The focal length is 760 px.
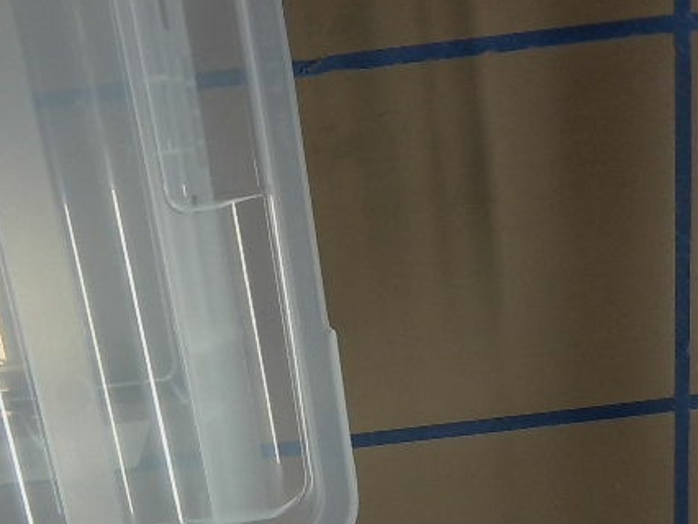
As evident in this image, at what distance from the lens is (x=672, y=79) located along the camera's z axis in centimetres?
47.9

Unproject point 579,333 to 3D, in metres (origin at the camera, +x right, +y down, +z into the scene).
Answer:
(0.147, 0.046, 0.502)

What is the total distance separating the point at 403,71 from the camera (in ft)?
1.520

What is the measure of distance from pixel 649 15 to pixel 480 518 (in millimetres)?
333

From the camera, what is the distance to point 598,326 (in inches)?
19.76

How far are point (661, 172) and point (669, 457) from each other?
19.1 centimetres

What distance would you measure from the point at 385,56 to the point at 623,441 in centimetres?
29.5

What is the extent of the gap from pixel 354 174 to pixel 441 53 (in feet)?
0.283

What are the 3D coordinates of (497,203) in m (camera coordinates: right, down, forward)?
(0.091, -0.035, 0.482)

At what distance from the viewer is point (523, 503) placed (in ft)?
1.706

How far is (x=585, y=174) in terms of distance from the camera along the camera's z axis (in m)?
0.484

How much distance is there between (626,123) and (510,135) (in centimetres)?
7.0

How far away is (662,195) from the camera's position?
491 millimetres

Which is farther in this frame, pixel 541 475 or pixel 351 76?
pixel 541 475

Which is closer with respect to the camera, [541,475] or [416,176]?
[416,176]

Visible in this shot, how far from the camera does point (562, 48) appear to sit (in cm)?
47.0

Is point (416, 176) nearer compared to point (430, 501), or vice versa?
point (416, 176)

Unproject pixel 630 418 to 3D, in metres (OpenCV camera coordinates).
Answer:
(0.185, 0.104, 0.515)

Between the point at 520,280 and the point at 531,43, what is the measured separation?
0.143m

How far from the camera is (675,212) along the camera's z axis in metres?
0.493

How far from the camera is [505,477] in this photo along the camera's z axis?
51.5 cm
